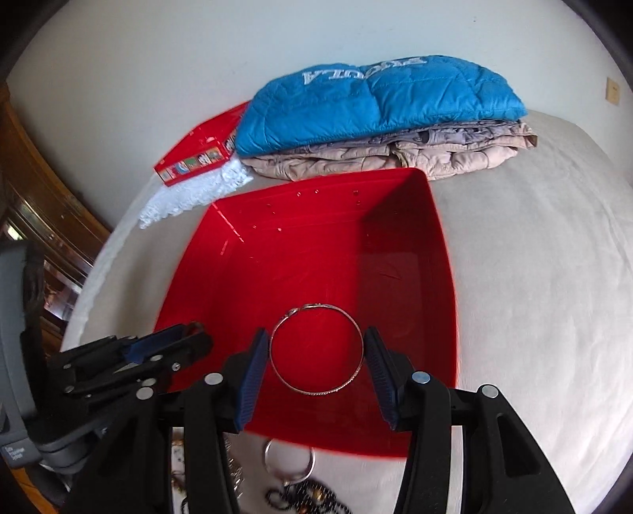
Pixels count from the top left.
- far object the red bin at pixel (317, 257) vs point (356, 431): The red bin at pixel (317, 257).
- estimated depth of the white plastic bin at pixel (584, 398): No white plastic bin visible.
